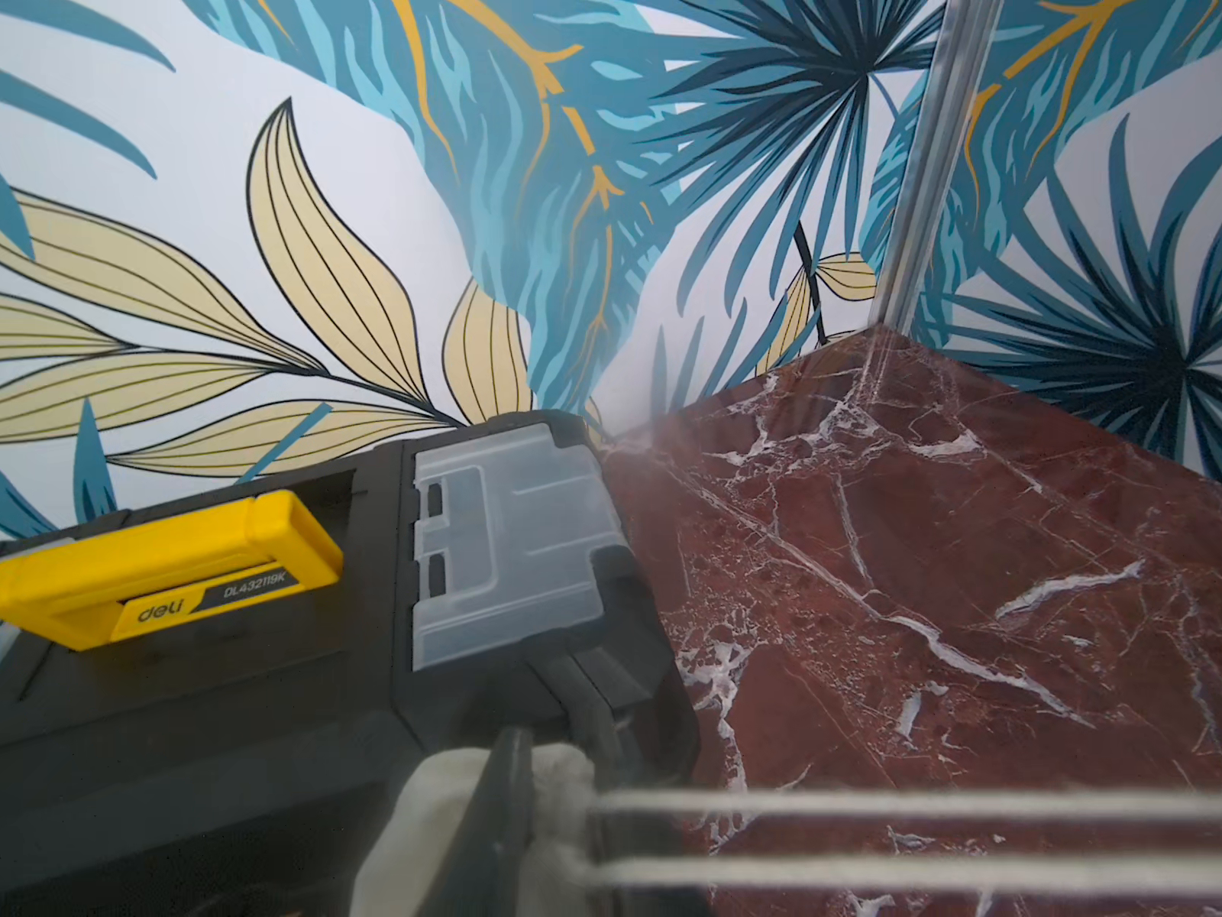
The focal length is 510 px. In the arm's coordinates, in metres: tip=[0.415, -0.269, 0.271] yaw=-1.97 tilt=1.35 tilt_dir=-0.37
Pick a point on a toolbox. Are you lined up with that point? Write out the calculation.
Toolbox: pixel (181, 766)
Spot straight below the gripper: (560, 747)
Error right in the picture: about -0.154 m
Error up in the picture: about 0.037 m, after correcting for the viewing angle (in raw pixels, the point is below the landing spot)
Picture right, in the arm's axes = (cos(yaw), sin(yaw)) = (cos(-1.97), sin(-1.97)) = (-0.389, -0.921)
Picture up, in the arm's axes = (-sin(yaw), cos(yaw)) = (0.921, -0.389)
Move = error right * picture right + error up * picture up = -0.154 * (-0.389, -0.921) + 0.037 * (0.921, -0.389) = (0.094, 0.127) m
New position = tip + move = (0.415, -0.269) + (0.094, 0.127) = (0.509, -0.142) m
Length of the move = sqrt(0.094^2 + 0.127^2) = 0.158 m
Lined up (within 0.02 m)? 0.158 >= 0.02, so no
